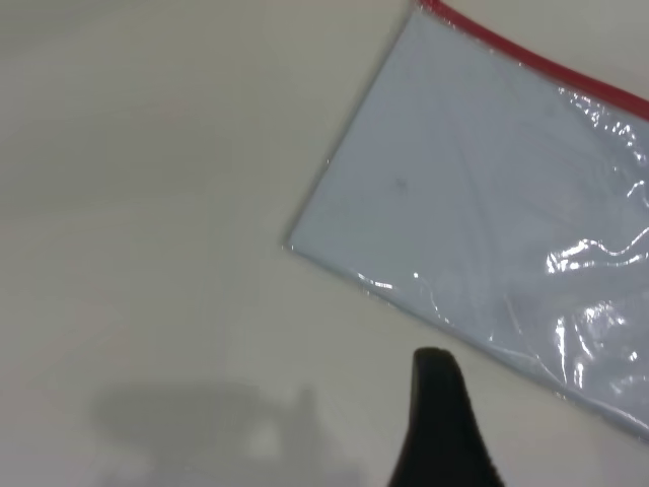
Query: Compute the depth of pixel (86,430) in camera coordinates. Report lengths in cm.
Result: 37.6 centimeters.
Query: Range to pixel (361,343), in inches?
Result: 16.5 inches.
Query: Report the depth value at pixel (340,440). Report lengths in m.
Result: 0.399 meters.
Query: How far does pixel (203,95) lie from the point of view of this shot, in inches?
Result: 17.6 inches.
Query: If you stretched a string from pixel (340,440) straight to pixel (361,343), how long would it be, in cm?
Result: 6.4 centimeters.
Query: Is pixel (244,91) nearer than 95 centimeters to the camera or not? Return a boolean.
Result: True
